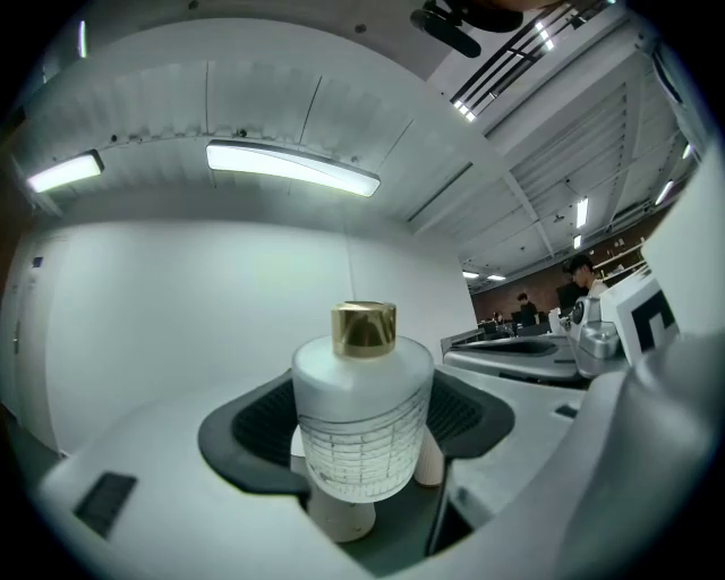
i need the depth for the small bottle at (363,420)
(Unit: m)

0.07

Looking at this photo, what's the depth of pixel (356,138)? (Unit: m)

1.12

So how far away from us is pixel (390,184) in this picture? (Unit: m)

1.64

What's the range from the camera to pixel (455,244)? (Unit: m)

3.11

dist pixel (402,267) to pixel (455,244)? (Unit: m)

1.92

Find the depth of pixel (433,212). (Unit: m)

1.97

